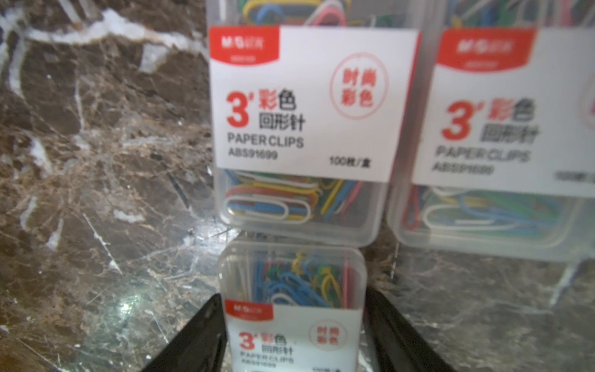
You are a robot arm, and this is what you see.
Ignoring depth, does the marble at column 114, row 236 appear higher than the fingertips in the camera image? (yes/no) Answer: Yes.
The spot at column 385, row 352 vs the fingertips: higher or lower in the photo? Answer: Lower.
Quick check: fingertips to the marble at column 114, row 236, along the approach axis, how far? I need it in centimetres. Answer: 1.9
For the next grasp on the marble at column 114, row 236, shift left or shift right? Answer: left
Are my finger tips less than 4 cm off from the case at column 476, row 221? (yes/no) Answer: No.
